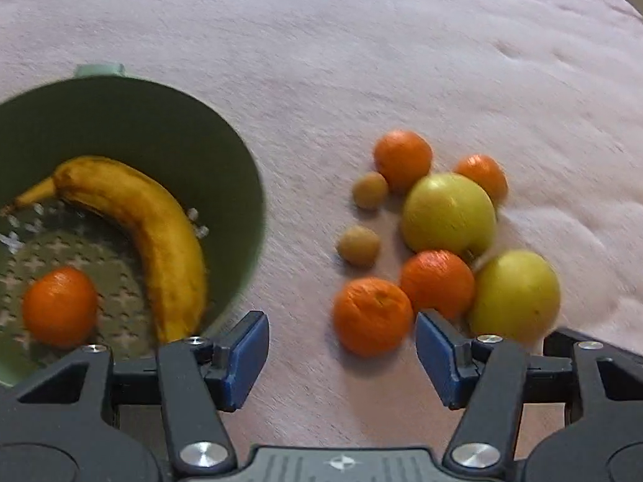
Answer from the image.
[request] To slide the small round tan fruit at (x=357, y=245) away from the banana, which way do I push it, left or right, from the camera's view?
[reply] right
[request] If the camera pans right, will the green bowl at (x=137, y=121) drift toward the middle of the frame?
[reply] no
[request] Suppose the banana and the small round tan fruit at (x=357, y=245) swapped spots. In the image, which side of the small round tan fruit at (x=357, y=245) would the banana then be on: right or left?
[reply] right
